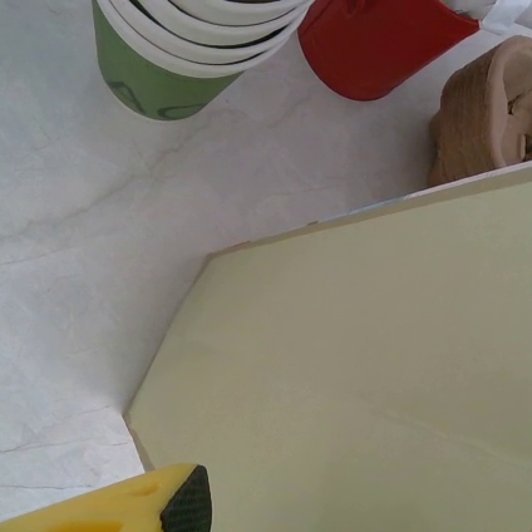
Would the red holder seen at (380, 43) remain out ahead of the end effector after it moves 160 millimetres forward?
Yes.
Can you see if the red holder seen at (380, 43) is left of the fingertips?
No.
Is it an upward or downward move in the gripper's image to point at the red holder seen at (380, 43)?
up
